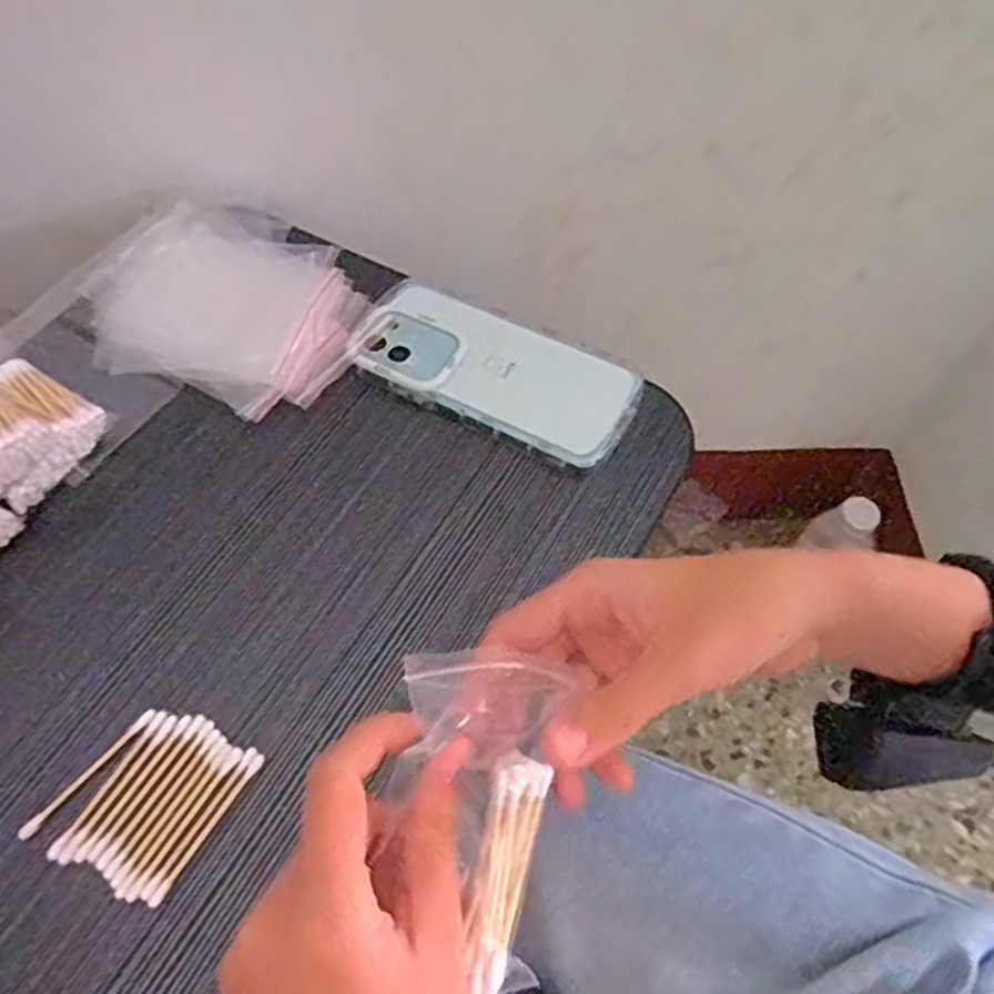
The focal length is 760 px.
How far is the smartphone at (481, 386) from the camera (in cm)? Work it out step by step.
Edge pixels: (367, 319), (625, 427)
Actual span across the line of sight ≈ 16.5 cm
Span in the image = sqrt((625 - 367)^2 + (427 - 319)^2) = 280 px
Depth = focal length * actual span / span in the image = 760 * 16.5 / 280 = 44.8 cm
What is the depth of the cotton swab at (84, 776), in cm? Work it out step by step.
Edge pixels: (17, 836), (157, 712)
Actual span across the line of sight ≈ 8.4 cm
Span in the image = sqrt((157 - 17)^2 + (836 - 712)^2) = 187 px
Depth = focal length * actual span / span in the image = 760 * 8.4 / 187 = 34.1 cm
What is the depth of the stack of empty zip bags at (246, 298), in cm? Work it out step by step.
Edge pixels: (91, 274), (350, 363)
Actual span across the line of sight ≈ 16.9 cm
Span in the image = sqrt((350 - 91)^2 + (363 - 274)^2) = 274 px
Depth = focal length * actual span / span in the image = 760 * 16.9 / 274 = 46.9 cm
